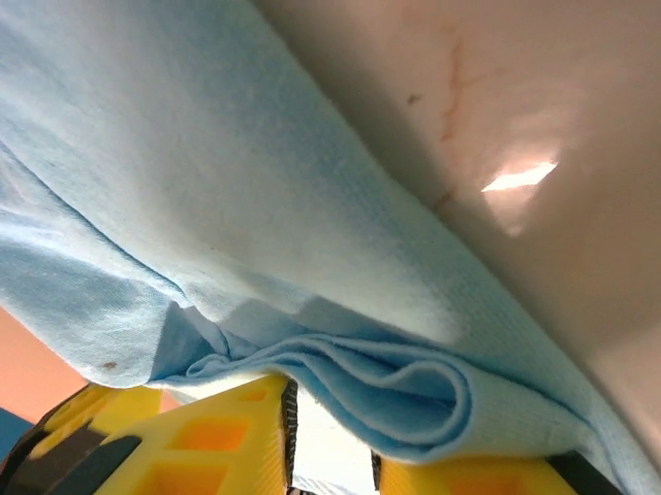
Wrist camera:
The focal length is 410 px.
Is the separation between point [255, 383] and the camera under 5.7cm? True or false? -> false
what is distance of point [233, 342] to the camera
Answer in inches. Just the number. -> 4.4
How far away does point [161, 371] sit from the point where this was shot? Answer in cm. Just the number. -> 12.9
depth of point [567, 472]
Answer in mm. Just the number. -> 54
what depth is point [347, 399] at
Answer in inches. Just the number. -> 2.9
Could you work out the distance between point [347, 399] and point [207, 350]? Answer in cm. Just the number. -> 6.7
